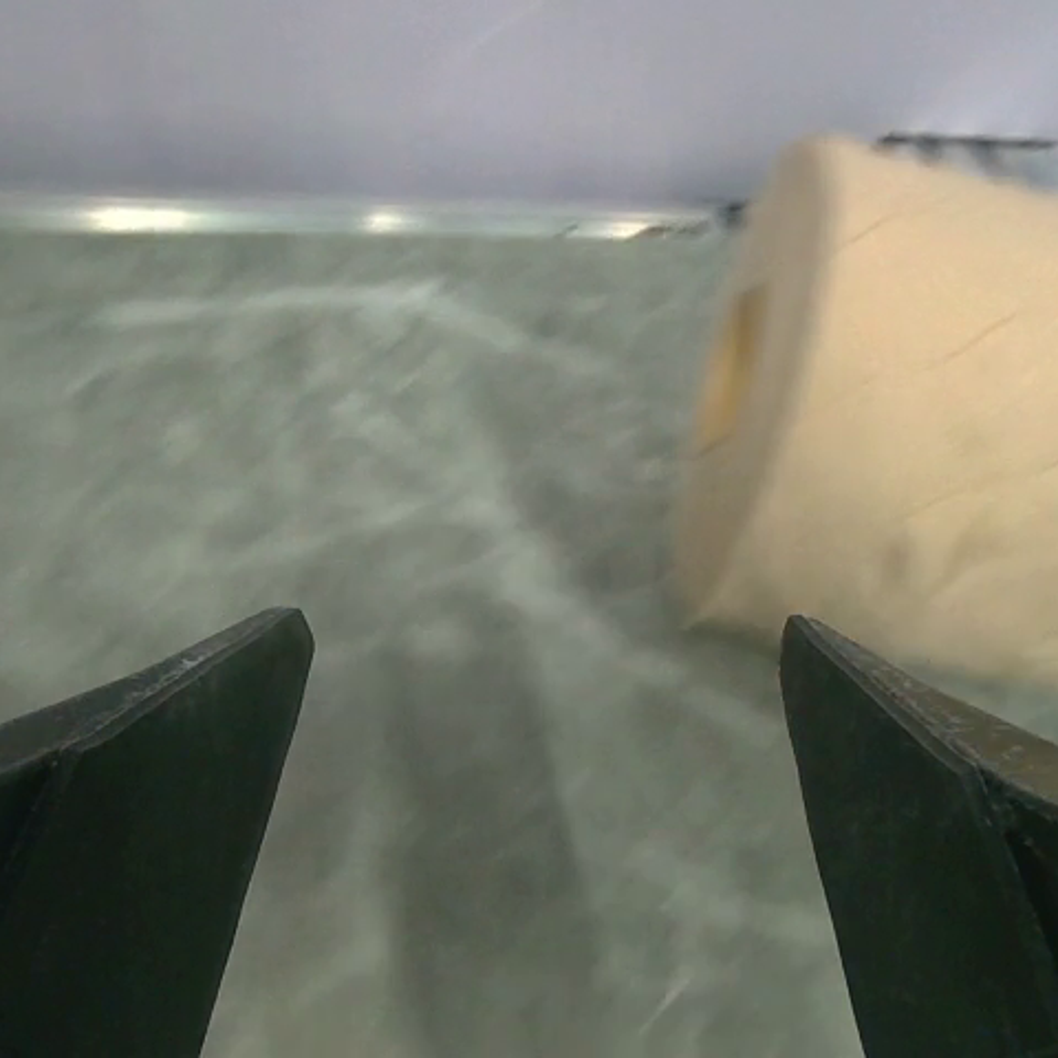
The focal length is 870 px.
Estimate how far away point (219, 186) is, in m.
0.327
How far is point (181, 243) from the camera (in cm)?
27.4
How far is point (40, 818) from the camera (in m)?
0.077
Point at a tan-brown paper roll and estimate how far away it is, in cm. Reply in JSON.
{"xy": [990, 424], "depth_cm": 16.1}
